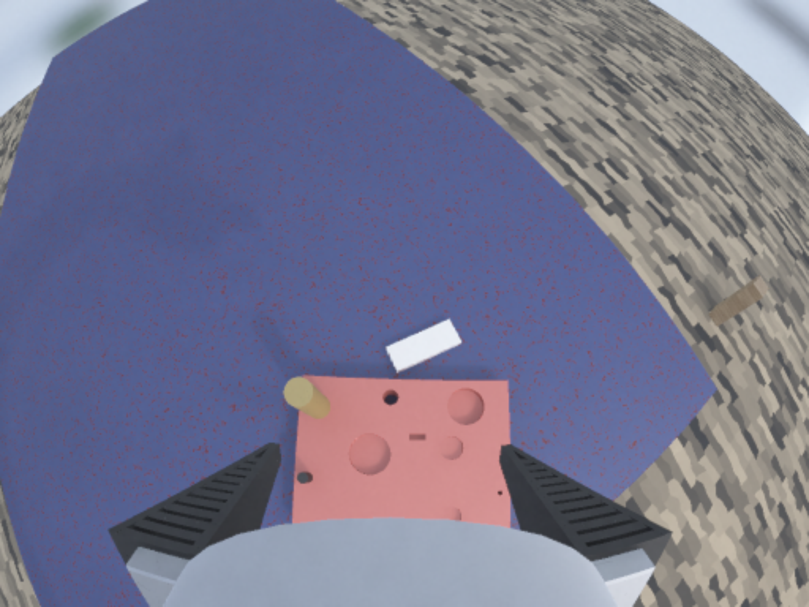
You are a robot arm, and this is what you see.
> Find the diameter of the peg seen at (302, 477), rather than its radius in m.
0.009
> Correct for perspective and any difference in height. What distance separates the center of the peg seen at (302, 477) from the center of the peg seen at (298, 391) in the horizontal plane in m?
0.061
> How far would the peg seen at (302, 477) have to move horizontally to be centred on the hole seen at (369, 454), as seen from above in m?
0.056
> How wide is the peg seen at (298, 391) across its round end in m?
0.021
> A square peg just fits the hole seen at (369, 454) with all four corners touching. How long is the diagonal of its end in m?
0.035
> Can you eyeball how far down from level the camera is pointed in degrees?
66
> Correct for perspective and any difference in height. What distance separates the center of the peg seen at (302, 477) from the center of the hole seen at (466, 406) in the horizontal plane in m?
0.146
